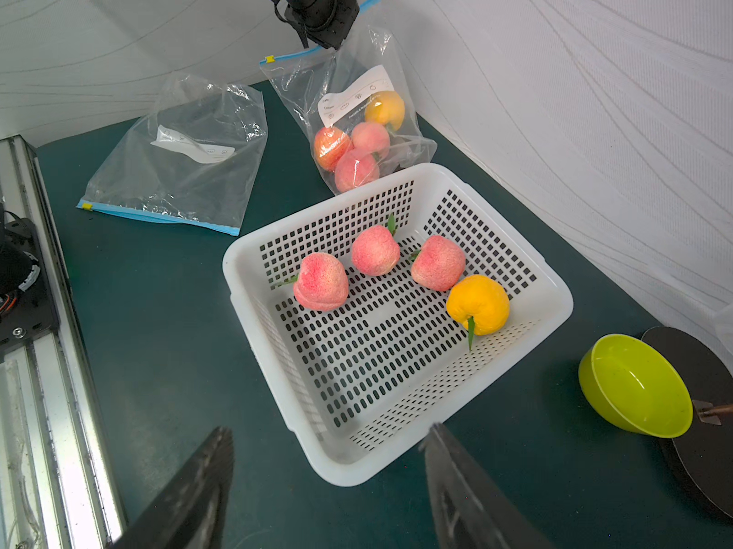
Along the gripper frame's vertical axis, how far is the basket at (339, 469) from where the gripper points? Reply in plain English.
The up/down offset of the basket at (339, 469) from the tool axis, in the tool frame, is 17.0 cm down.
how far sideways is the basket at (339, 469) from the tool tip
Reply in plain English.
The left/right displacement of the basket at (339, 469) relative to the tool tip is 1.1 cm to the right.
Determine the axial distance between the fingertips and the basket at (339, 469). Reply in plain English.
In the gripper's forward direction, the gap from the tips to the basket at (339, 469) measures 10.0 cm.
